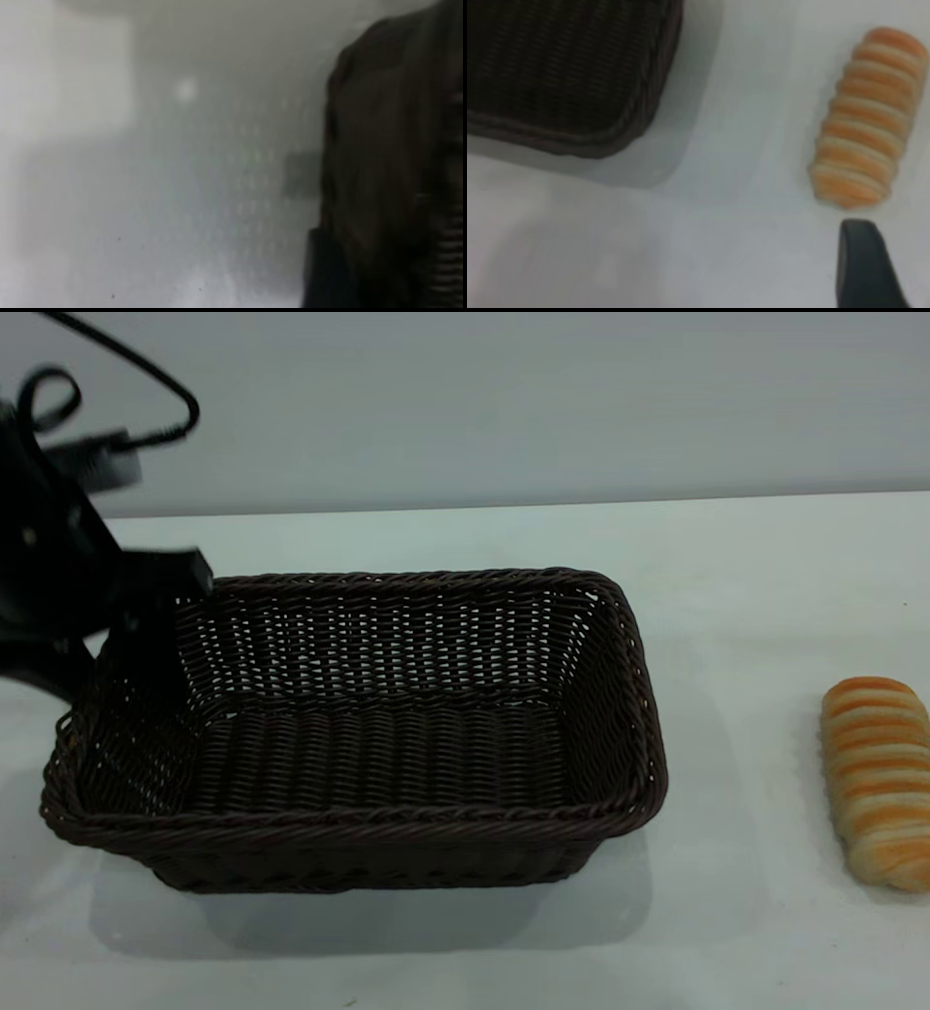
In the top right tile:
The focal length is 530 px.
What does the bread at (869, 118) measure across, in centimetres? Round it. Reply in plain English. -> For the bread at (869, 118), the width is 6 cm.
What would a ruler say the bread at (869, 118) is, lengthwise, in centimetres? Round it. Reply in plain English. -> End to end, the bread at (869, 118) spans about 14 cm.
